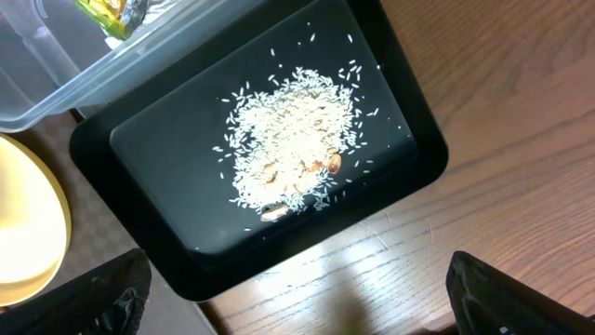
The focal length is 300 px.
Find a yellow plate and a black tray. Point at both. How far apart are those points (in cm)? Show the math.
Yellow plate: at (33, 205), depth ≈ 29.3 cm
Black tray: at (145, 158), depth ≈ 28.3 cm
Offset in the image plane ≈ 12.4 cm
Depth offset = 29.3 − 28.3 = 1.0 cm
Distance = √(offset in the image plane² + depth offset²) = √(12.4² + 1.0²) = 12.4 cm
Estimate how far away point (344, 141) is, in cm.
27.8
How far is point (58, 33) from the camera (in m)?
0.255
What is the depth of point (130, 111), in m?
0.269
